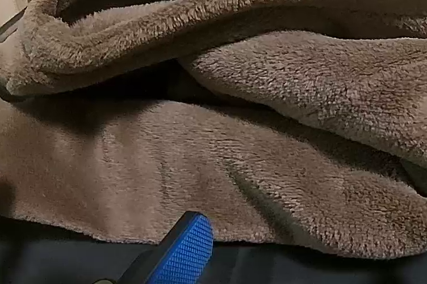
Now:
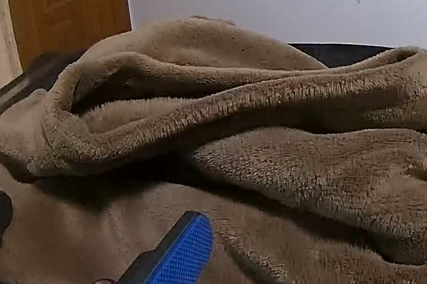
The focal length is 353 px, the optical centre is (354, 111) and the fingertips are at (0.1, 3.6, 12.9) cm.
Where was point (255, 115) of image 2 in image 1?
[272, 15]
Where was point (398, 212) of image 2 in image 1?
out of view
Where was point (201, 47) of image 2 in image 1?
out of view
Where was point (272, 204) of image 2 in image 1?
[288, 124]
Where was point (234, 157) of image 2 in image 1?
[244, 64]
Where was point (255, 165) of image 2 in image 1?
[271, 73]
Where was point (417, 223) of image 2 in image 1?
out of view
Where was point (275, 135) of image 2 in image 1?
[295, 39]
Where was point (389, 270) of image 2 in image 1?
out of view
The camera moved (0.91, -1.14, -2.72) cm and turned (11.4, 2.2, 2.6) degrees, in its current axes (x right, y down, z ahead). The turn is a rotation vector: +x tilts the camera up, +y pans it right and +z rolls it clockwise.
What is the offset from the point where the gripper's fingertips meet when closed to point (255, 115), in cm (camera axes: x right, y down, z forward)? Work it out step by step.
Same point in image 1: (272, 15)
Lens distortion: too large to triangulate
Depth ~ 14.9 cm
Right of the camera = (x - centre x) * depth / focal length = (255 - 354) * 14.9 / 353 = -4.2 cm
Down from the camera = (y - centre y) * depth / focal length = (115 - 111) * 14.9 / 353 = 0.2 cm
Offset = (right, down, depth) - fingertips = (-4.2, 0.2, 14.9) - (0.1, 3.6, 12.9) = (-4.3, -3.4, 2.0) cm
If I closed now, would that point be between the fingertips? no
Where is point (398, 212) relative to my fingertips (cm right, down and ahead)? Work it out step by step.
Same point in image 1: out of view, so can't triangulate
Depth ~ 13.7 cm
Right of the camera = (x - centre x) * depth / focal length = (398 - 354) * 13.7 / 353 = 1.7 cm
Down from the camera = (y - centre y) * depth / focal length = (212 - 111) * 13.7 / 353 = 3.9 cm
Offset = (right, down, depth) - fingertips = (1.7, 3.9, 13.7) - (0.1, 3.6, 12.9) = (1.6, 0.3, 0.8) cm
If I closed now, would that point be between the fingertips? maybe
